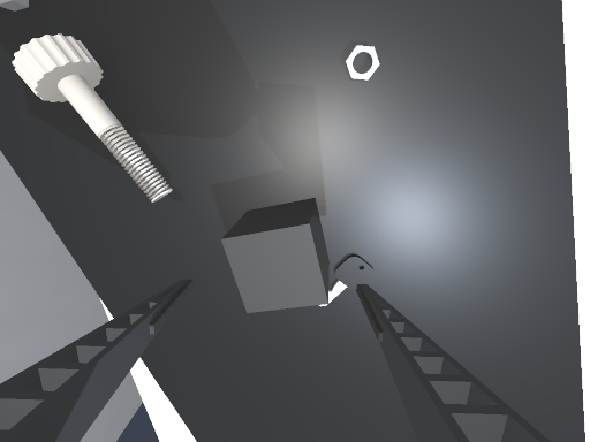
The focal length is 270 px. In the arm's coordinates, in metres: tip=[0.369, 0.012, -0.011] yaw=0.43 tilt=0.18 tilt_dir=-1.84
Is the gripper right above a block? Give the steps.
Block: at (279, 257)
Where the gripper would land: (279, 271)
Offset right in the picture ≈ 0.000 m
Offset up in the picture ≈ 0.009 m
Picture right, in the arm's axes = (cos(yaw), sin(yaw)) = (cos(0.43), sin(0.43)) = (0.909, 0.417)
Picture up, in the arm's axes = (-sin(yaw), cos(yaw)) = (-0.417, 0.909)
Move = offset right × picture right + offset up × picture up = 0.000 × (0.909, 0.417) + 0.009 × (-0.417, 0.909) = (-0.004, 0.008) m
New position = tip + move = (0.369, 0.012) + (-0.004, 0.008) = (0.365, 0.020) m
Length of the move = √((-0.004)² + 0.008²) = 0.009 m
Lined up (within 0.02 m)? 0.009 < 0.02, so yes
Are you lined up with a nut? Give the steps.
Nut: at (362, 52)
Where the gripper would land: (279, 271)
Offset right in the picture ≈ 0.038 m
Offset up in the picture ≈ 0.116 m
Picture right, in the arm's axes = (cos(yaw), sin(yaw)) = (cos(0.43), sin(0.43)) = (0.909, 0.417)
Picture up, in the arm's axes = (-sin(yaw), cos(yaw)) = (-0.417, 0.909)
Move = offset right × picture right + offset up × picture up = 0.038 × (0.909, 0.417) + 0.116 × (-0.417, 0.909) = (-0.014, 0.121) m
New position = tip + move = (0.369, 0.012) + (-0.014, 0.121) = (0.355, 0.133) m
Length of the move = √((-0.014)² + 0.121²) = 0.122 m
Lined up (within 0.02 m)? 0.122 ≥ 0.02, so no
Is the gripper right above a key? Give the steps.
Key: at (350, 275)
Where the gripper would land: (279, 271)
Offset right in the picture ≈ 0.045 m
Offset up in the picture ≈ -0.027 m
Picture right, in the arm's axes = (cos(yaw), sin(yaw)) = (cos(0.43), sin(0.43)) = (0.909, 0.417)
Picture up, in the arm's axes = (-sin(yaw), cos(yaw)) = (-0.417, 0.909)
Move = offset right × picture right + offset up × picture up = 0.045 × (0.909, 0.417) + (-0.027) × (-0.417, 0.909) = (0.052, -0.006) m
New position = tip + move = (0.369, 0.012) + (0.052, -0.006) = (0.421, 0.006) m
Length of the move = √(0.052² + (-0.006)²) = 0.052 m
Lined up (within 0.02 m)? 0.052 ≥ 0.02, so no
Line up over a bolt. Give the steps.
Bolt: at (69, 77)
Where the gripper would land: (279, 271)
Offset right in the picture ≈ -0.127 m
Offset up in the picture ≈ 0.099 m
Picture right, in the arm's axes = (cos(yaw), sin(yaw)) = (cos(0.43), sin(0.43)) = (0.909, 0.417)
Picture up, in the arm's axes = (-sin(yaw), cos(yaw)) = (-0.417, 0.909)
Move = offset right × picture right + offset up × picture up = -0.127 × (0.909, 0.417) + 0.099 × (-0.417, 0.909) = (-0.157, 0.037) m
New position = tip + move = (0.369, 0.012) + (-0.157, 0.037) = (0.212, 0.049) m
Length of the move = √((-0.157)² + 0.037²) = 0.161 m
Already lined up (within 0.02 m)? 0.161 ≥ 0.02, so no
